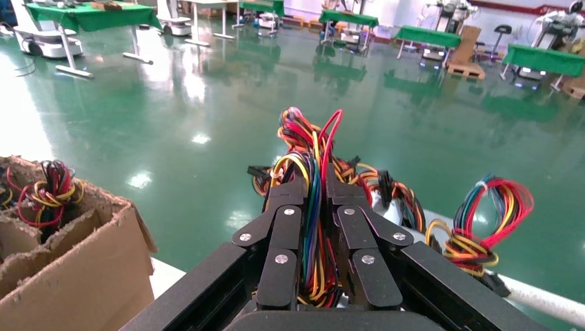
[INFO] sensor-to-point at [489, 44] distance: 619 centimeters
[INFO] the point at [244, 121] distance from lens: 274 centimeters
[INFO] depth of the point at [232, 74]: 374 centimeters
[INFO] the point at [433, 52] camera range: 600 centimeters
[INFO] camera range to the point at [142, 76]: 338 centimeters
